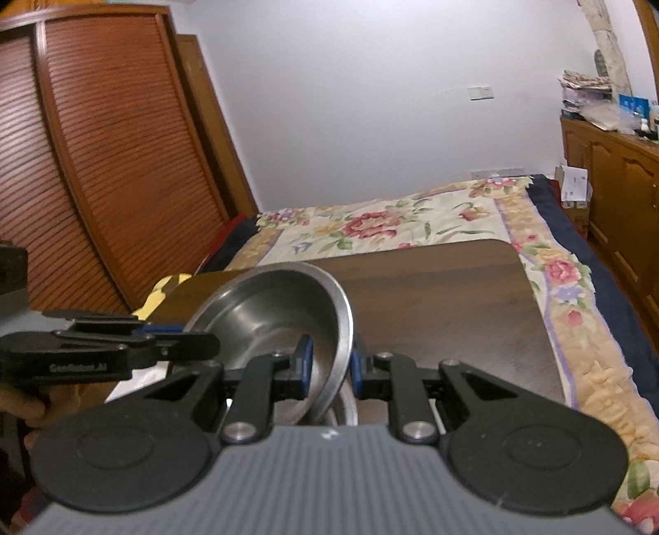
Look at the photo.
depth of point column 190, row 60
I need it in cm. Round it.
Around 175cm.
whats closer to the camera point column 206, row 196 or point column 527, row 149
Point column 206, row 196.
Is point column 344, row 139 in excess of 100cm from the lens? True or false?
True.
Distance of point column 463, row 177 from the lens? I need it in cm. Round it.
Around 196cm.
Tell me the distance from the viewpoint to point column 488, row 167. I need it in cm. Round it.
Around 187cm.
